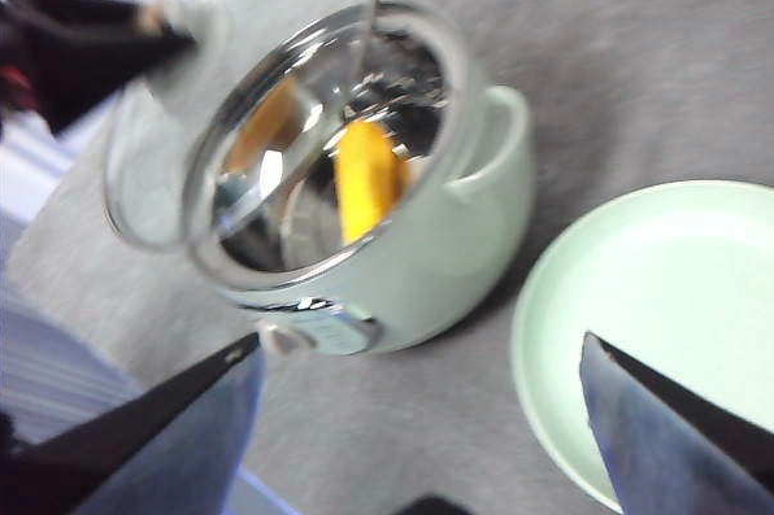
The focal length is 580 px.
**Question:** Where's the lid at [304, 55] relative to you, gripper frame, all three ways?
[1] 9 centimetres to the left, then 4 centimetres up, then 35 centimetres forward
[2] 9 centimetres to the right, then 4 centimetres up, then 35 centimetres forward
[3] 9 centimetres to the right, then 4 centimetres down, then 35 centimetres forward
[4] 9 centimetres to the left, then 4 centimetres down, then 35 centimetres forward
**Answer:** 1

